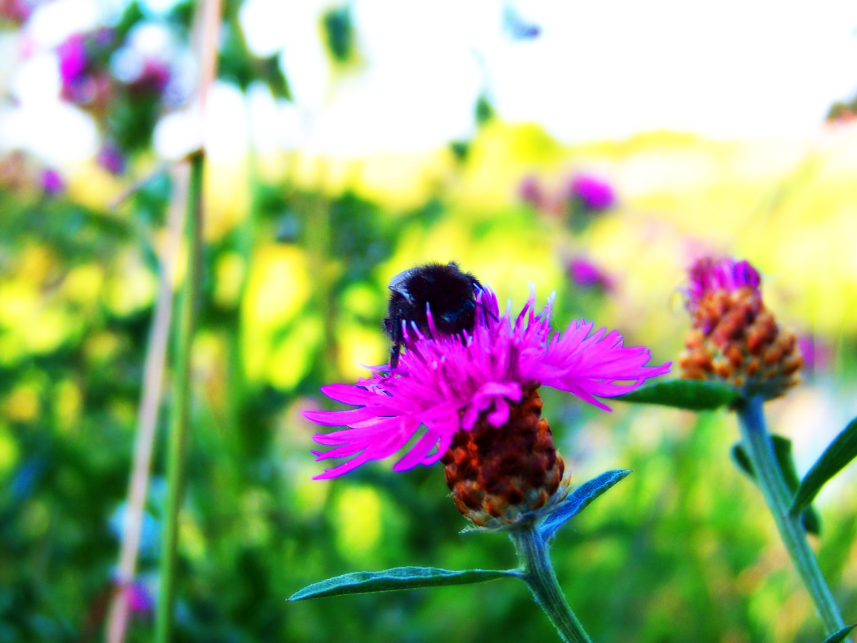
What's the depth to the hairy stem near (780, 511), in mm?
136 mm.
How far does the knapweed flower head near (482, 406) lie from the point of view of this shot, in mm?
132 mm.
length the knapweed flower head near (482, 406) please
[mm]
44 mm.
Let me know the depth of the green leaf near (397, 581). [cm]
11.8 cm.
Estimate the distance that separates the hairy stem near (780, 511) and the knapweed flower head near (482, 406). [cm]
3.8 cm.
